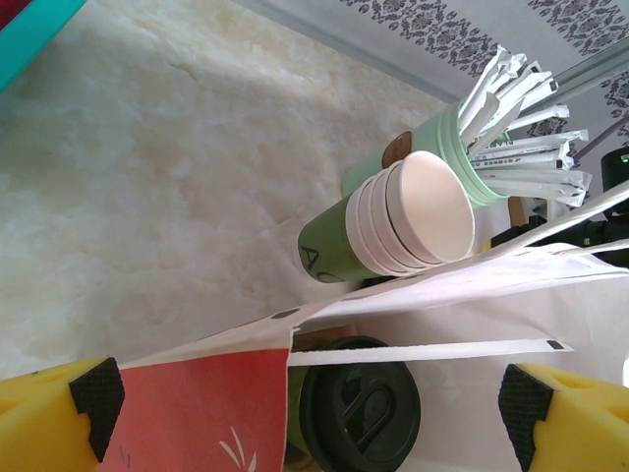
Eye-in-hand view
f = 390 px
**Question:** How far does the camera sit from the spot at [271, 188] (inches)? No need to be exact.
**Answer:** 16 inches.

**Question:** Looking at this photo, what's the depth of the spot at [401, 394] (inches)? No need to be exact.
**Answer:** 10 inches.

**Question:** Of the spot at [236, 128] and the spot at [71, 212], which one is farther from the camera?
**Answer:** The spot at [236, 128].

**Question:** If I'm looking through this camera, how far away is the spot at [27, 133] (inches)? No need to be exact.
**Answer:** 11 inches.

